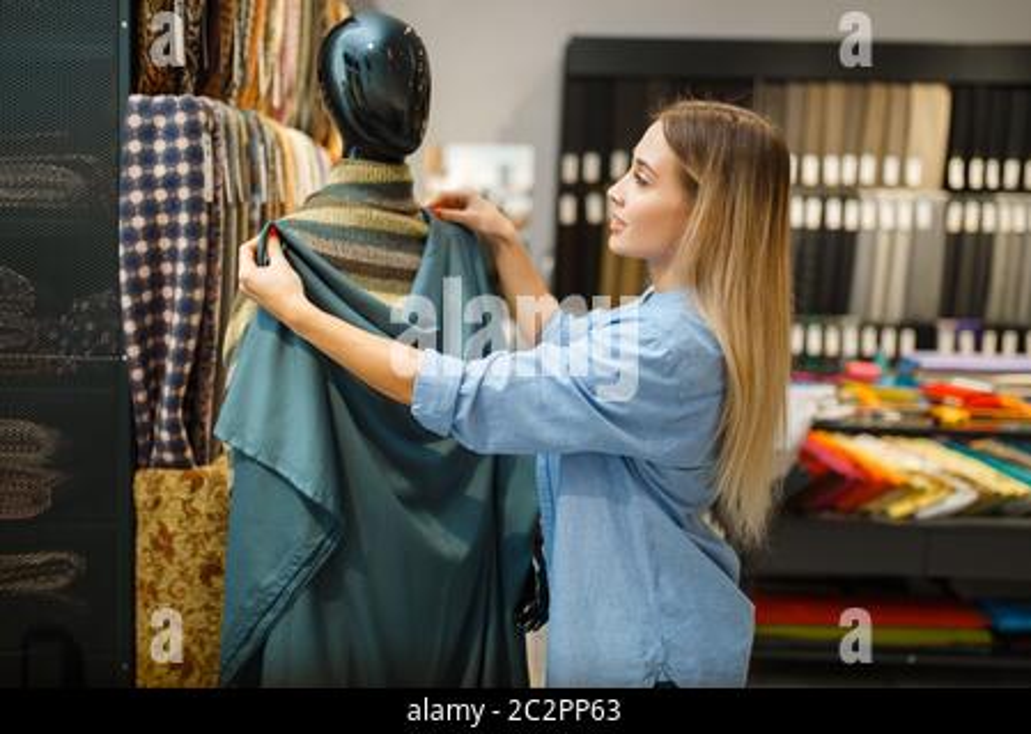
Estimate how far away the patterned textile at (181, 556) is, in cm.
130.5
